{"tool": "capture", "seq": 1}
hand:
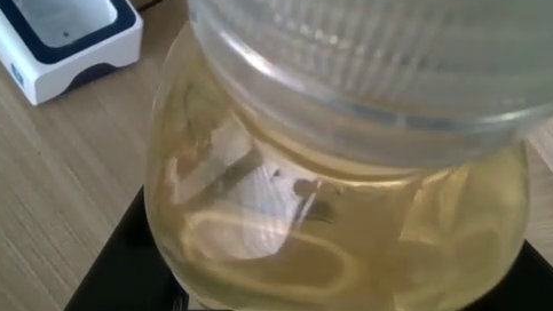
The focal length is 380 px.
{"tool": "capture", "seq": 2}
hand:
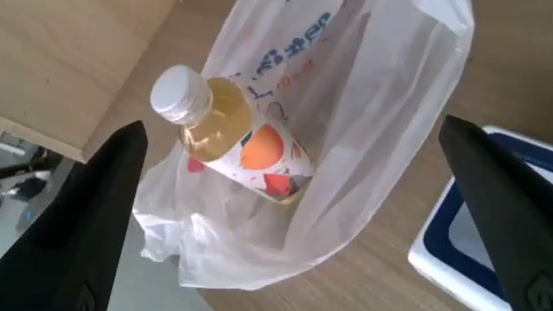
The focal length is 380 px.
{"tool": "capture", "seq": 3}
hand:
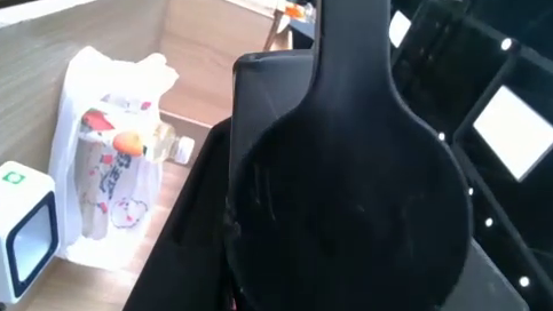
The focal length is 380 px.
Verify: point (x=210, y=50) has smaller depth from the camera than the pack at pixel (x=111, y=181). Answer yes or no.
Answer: No
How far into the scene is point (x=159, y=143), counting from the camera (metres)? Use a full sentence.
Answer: The image puts point (x=159, y=143) at a depth of 0.525 meters.
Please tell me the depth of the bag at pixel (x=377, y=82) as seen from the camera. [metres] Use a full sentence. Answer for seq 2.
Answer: The depth at the bag at pixel (x=377, y=82) is 0.362 meters.
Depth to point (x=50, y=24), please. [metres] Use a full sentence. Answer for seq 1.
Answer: The camera is separated from point (x=50, y=24) by 0.292 meters.
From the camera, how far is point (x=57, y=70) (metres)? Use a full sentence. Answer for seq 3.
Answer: Point (x=57, y=70) has a depth from the camera of 0.419 meters.
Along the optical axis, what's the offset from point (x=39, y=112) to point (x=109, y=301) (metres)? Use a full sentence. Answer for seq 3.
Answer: Depth-wise, point (x=109, y=301) exceeds point (x=39, y=112) by 0.230 meters.
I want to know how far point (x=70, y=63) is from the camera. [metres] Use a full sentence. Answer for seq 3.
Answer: Point (x=70, y=63) is at a depth of 0.443 meters.
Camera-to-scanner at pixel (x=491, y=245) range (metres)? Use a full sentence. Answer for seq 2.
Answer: The scanner at pixel (x=491, y=245) sits 0.100 meters from the camera.
